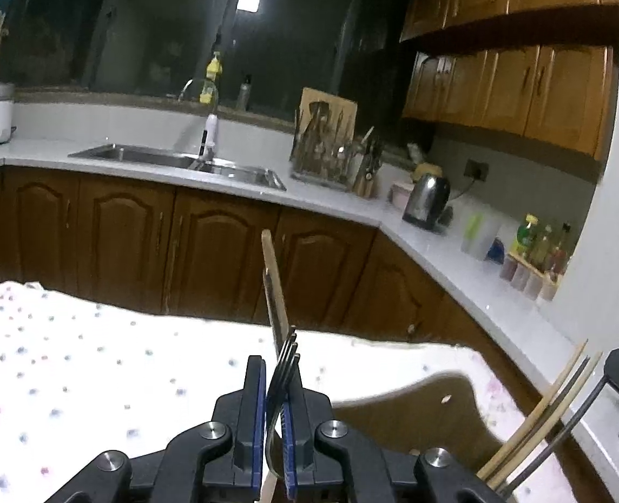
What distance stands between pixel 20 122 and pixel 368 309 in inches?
73.26

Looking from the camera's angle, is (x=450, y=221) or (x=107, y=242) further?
(x=450, y=221)

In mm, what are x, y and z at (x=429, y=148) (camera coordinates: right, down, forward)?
(702, -592, 1846)

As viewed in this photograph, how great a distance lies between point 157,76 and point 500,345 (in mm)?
1684

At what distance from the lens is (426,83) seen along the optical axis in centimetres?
156.6

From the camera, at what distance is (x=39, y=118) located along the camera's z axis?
1.227m

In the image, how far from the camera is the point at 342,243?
3.580 ft

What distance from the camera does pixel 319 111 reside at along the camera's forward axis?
137.7 cm

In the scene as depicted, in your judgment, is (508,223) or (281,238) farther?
(508,223)

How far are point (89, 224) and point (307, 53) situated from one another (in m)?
1.236

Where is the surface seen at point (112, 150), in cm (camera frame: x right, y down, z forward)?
(-81.2, -44.1, 122.9)

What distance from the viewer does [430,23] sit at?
1.315m

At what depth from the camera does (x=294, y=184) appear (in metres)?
1.354

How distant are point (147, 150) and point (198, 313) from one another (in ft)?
2.514

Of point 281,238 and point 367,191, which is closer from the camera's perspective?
point 281,238

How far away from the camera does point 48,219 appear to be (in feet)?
2.992

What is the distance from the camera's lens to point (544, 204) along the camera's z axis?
1.149m

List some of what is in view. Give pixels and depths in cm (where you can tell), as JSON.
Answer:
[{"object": "thin metal handle", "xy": [559, 442]}, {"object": "steel sink", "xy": [179, 160]}, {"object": "white countertop", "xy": [137, 169]}, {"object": "steel kettle", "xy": [426, 195], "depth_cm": 130.3}, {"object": "dark metal fork", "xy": [285, 370], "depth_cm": 9.9}, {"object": "flat wooden stick", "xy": [275, 282]}]
